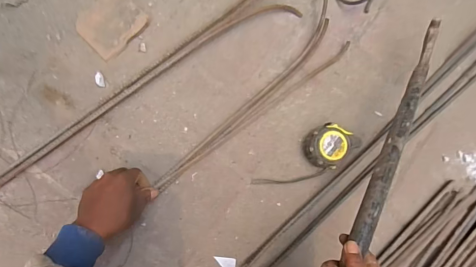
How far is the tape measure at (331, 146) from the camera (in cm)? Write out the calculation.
Endpoints: (301, 146), (353, 146)
True span ≈ 9.3 cm
Span in the image = 353 - 301 = 52 px
Focal length ≈ 330 px
Distance from the camera = focal length * true span / span in the image = 330 * 9.3 / 52 = 59.0 cm
